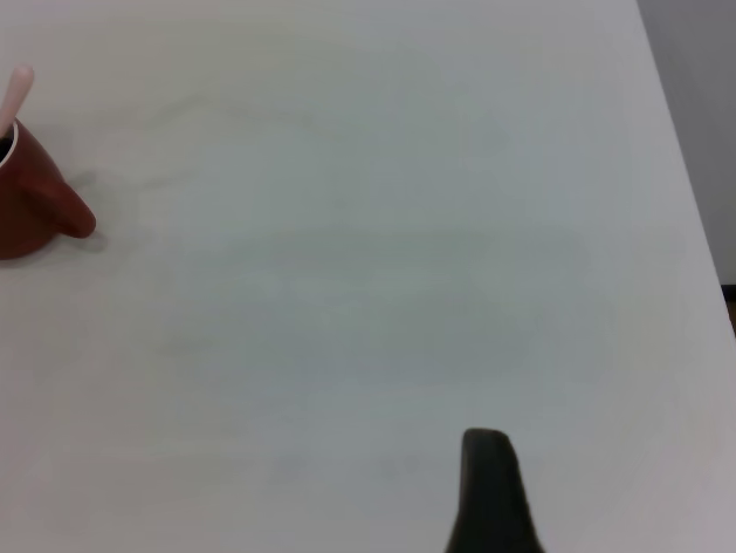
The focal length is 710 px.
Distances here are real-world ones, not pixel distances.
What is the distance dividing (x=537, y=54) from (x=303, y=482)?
1.435 ft

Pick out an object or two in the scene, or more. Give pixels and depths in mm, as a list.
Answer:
- cup (25, 205): 510 mm

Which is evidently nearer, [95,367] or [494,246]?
[95,367]

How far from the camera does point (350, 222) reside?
0.563 m

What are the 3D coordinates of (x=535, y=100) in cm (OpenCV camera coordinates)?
(14.7, -15.5, 63.1)

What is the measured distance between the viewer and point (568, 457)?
1.556 ft

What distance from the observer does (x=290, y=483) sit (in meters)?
0.461

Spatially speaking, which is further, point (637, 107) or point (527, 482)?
point (637, 107)

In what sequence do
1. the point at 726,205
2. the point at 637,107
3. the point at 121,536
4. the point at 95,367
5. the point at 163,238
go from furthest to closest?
1. the point at 726,205
2. the point at 637,107
3. the point at 163,238
4. the point at 95,367
5. the point at 121,536

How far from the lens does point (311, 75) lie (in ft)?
2.096

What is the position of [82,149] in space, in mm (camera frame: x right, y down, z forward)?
(-235, -105, 590)

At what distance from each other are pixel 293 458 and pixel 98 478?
0.408 feet

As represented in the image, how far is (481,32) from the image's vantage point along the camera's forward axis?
672mm

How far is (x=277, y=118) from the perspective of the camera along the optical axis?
0.613 metres

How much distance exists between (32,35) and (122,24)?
0.081m

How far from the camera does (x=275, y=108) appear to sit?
24.36 inches

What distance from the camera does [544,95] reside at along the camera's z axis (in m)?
0.635

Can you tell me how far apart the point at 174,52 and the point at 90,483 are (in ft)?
1.265
